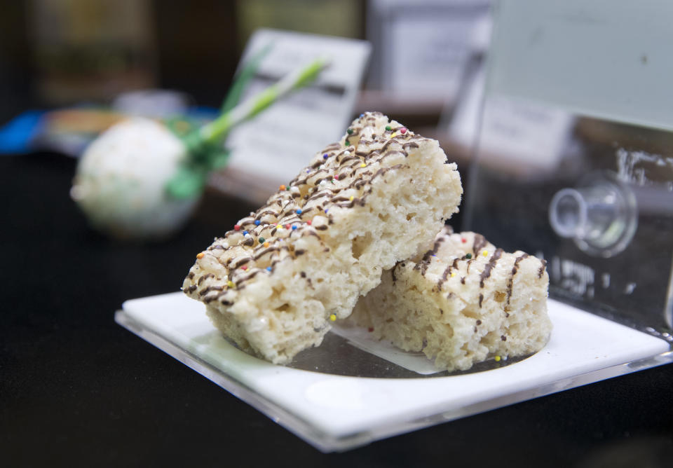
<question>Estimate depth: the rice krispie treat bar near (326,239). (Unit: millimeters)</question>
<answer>415 millimeters</answer>
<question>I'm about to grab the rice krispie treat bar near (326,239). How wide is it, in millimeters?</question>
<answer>46 millimeters</answer>
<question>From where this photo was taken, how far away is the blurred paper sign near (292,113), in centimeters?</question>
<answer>61.9 centimeters</answer>
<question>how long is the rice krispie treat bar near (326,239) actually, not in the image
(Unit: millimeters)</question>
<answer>97 millimeters</answer>
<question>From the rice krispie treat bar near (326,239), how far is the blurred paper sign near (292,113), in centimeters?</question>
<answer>21.5 centimeters</answer>
